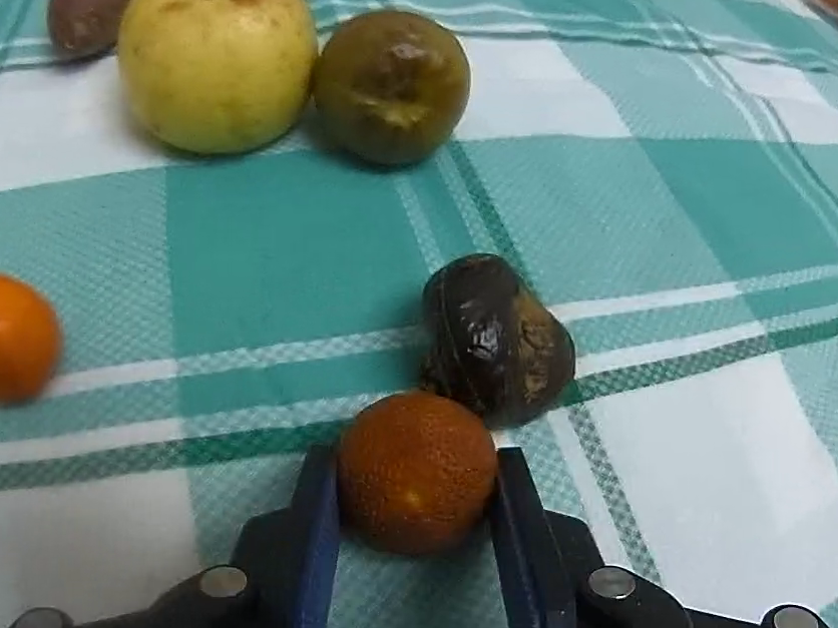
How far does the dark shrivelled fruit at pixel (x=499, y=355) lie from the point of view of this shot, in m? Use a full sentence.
The camera sees the dark shrivelled fruit at pixel (x=499, y=355) at a depth of 0.126m.
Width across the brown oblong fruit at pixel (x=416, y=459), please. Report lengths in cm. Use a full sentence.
For the brown oblong fruit at pixel (x=416, y=459), the width is 3.0cm.
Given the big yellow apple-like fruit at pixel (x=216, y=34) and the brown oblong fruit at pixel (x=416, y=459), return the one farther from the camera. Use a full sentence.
When the big yellow apple-like fruit at pixel (x=216, y=34) and the brown oblong fruit at pixel (x=416, y=459) are compared by camera distance, the farther is the big yellow apple-like fruit.
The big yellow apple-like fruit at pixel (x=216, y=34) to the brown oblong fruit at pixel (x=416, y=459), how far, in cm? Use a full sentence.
Between the big yellow apple-like fruit at pixel (x=216, y=34) and the brown oblong fruit at pixel (x=416, y=459), the distance is 12.5cm.
